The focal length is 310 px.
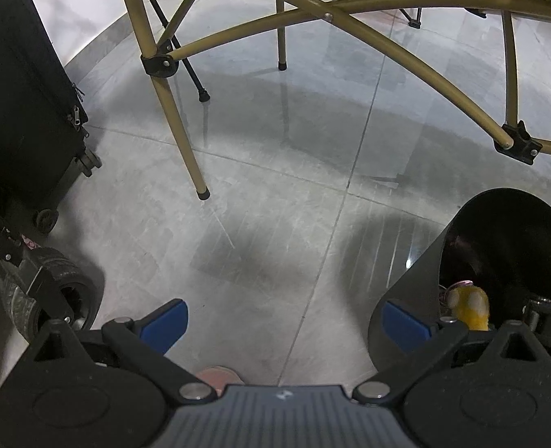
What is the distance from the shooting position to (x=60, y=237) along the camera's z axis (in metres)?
0.560

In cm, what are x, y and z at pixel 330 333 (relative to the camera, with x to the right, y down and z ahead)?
(8.6, 17.1, 45.3)

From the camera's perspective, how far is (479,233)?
30.8cm

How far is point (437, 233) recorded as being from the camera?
513 millimetres

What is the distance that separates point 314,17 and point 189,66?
1.717 ft

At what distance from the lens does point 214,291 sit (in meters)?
0.494

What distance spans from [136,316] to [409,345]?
49.2cm

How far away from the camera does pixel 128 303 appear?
0.491m

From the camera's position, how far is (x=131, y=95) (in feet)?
2.457

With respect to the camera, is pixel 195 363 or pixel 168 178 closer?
pixel 195 363

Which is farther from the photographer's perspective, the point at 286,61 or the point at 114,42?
the point at 114,42

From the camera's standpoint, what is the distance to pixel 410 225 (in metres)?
0.523

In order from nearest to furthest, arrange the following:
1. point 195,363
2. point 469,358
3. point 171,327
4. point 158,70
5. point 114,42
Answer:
point 469,358 < point 171,327 < point 158,70 < point 195,363 < point 114,42

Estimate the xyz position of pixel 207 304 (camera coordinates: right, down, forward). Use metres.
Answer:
(-0.112, 0.132, 0.485)

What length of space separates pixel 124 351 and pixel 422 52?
104.1 centimetres

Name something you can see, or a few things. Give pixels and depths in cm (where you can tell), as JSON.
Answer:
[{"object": "cart wheel", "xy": [66, 291]}, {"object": "bin", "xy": [533, 219], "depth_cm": 24.6}, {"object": "black suitcase", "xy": [10, 97]}]

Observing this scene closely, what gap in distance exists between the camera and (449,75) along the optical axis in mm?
720

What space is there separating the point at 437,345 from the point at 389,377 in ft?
0.076
